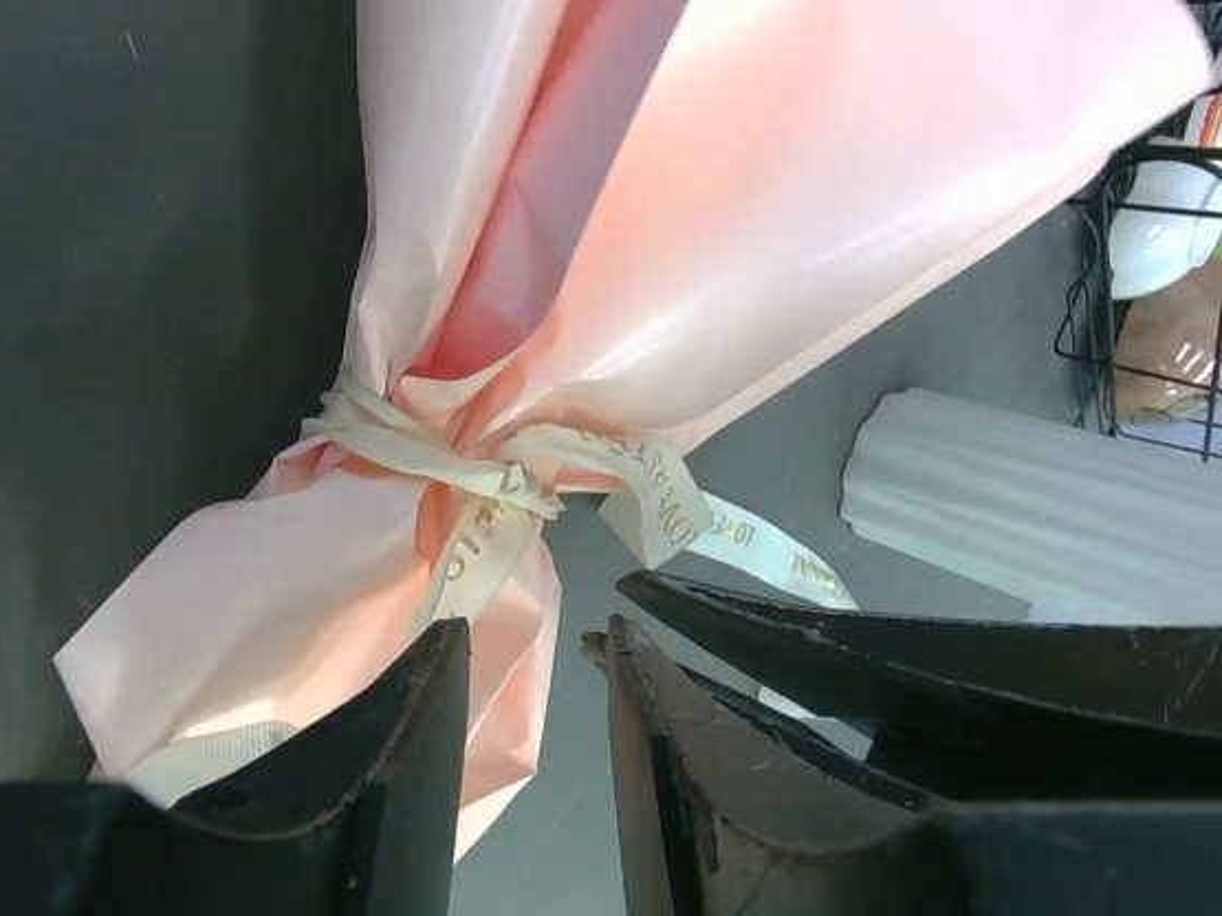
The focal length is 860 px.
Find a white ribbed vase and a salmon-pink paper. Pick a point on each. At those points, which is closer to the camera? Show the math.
White ribbed vase: pixel (1042, 511), depth ≈ 37.4 cm
Salmon-pink paper: pixel (646, 208), depth ≈ 16.6 cm
Comparison: 16.6 < 37.4
Closer to the camera: salmon-pink paper
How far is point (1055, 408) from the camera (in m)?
0.63
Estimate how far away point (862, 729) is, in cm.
20.6
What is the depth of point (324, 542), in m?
0.17
